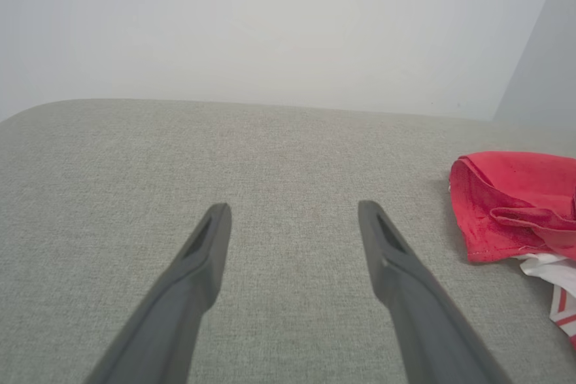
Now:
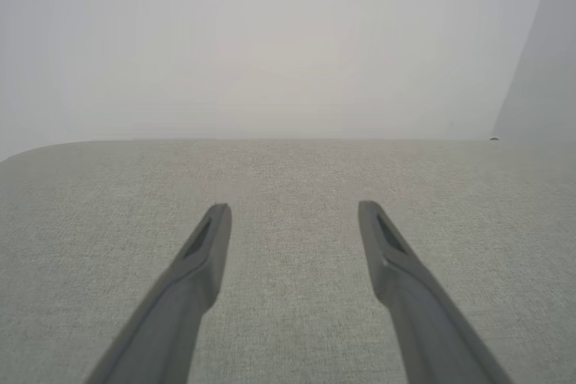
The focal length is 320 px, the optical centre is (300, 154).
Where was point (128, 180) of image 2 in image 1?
[145, 132]
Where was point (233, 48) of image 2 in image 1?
[246, 16]
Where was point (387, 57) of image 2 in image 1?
[396, 34]
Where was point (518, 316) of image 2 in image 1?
[497, 265]
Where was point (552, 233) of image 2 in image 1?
hidden
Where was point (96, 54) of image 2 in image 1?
[112, 14]
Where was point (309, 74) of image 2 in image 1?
[319, 47]
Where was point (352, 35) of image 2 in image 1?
[363, 10]
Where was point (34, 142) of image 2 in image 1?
[48, 98]
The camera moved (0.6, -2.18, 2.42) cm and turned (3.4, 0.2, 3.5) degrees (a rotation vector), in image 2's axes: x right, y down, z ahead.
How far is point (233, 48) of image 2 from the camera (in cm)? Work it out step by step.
In image 1: (246, 16)
Lens distortion: small
With the camera's turn undone = (246, 16) rotated by (-3.4, -0.2, -3.5) degrees = (239, 41)
Disparity in y = 41 - 48 = -7 px, too small to triangulate
Depth by eye: about 60.7 cm
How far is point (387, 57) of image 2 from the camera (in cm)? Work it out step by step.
In image 1: (396, 34)
Lens distortion: small
With the camera's turn undone = (396, 34) rotated by (-3.4, -0.2, -3.5) degrees = (386, 50)
Disparity in y = 50 - 57 = -7 px, too small to triangulate
Depth by eye: about 64.7 cm
